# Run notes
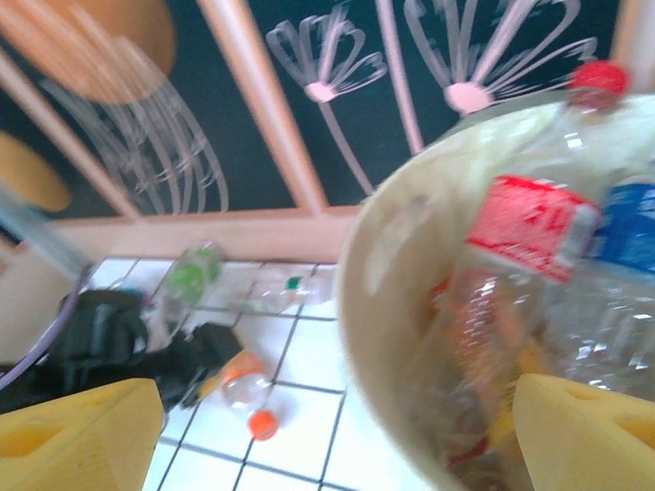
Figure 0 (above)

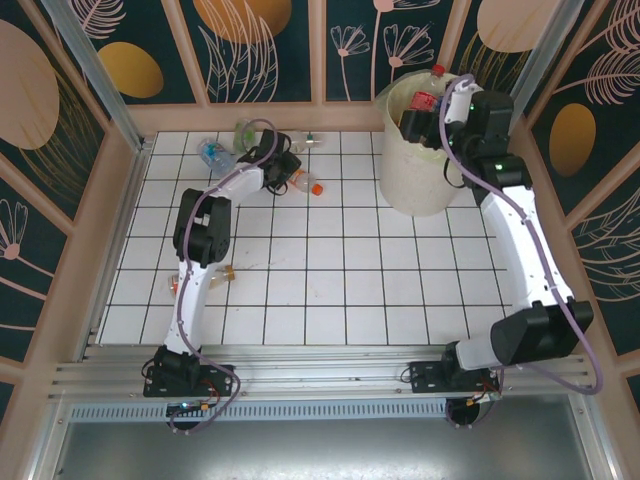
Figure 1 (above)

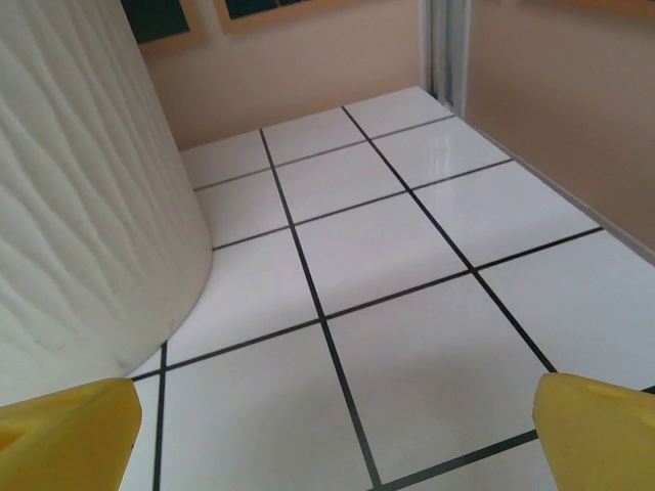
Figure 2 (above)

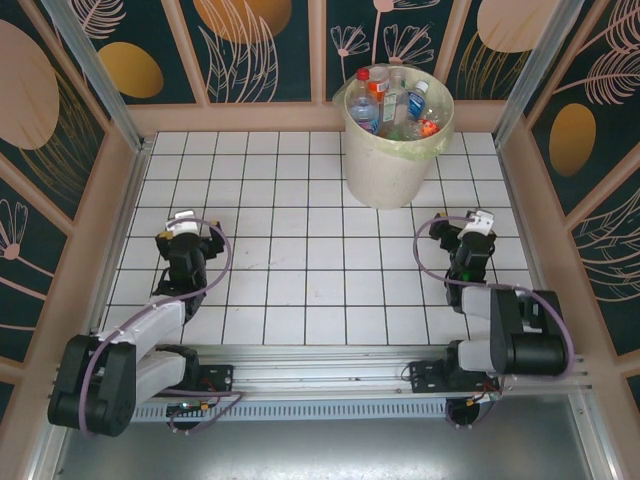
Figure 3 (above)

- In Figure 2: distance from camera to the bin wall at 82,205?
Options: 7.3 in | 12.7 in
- 7.3 in
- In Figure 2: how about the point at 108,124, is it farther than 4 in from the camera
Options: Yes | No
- Yes
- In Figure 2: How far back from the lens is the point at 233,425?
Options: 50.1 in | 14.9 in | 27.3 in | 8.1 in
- 8.1 in
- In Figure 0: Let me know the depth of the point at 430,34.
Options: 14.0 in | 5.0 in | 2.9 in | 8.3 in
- 14.0 in
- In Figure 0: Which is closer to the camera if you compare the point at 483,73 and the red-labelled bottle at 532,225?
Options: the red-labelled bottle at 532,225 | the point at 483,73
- the red-labelled bottle at 532,225
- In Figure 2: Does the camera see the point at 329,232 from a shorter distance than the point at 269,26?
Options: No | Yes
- Yes
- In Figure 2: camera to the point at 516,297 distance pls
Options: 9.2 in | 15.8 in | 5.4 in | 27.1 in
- 9.2 in
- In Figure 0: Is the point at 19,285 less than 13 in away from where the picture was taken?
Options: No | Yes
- No
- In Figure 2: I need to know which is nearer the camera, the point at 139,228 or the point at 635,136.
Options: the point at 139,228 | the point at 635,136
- the point at 139,228
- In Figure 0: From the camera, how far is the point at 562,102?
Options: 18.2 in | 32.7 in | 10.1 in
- 10.1 in
